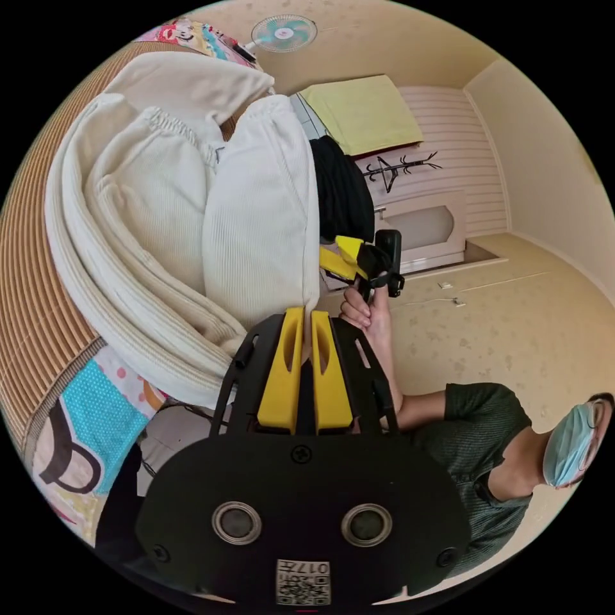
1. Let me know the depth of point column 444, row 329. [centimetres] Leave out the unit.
89.6
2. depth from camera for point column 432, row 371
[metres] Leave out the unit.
0.725
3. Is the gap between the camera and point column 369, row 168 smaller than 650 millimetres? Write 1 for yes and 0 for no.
0
